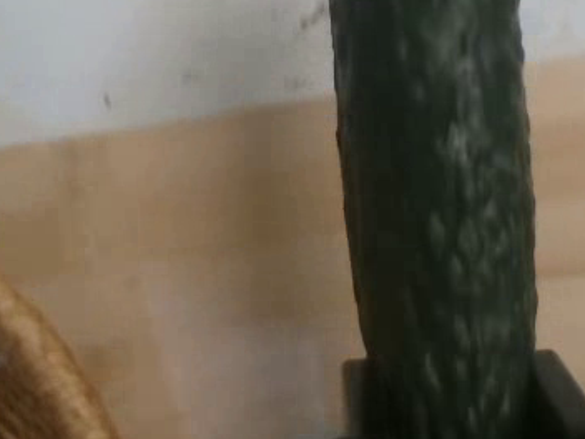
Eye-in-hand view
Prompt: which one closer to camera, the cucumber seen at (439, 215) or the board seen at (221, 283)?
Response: The cucumber, I think.

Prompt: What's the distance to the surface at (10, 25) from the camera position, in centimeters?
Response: 33.2 cm, roughly.

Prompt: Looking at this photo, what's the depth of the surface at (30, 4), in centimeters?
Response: That's 33.4 cm.

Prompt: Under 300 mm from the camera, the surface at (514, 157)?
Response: Yes.

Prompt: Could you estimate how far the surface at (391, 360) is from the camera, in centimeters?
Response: Approximately 16.6 cm.

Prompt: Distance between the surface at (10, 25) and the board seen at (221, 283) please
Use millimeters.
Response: roughly 115 mm

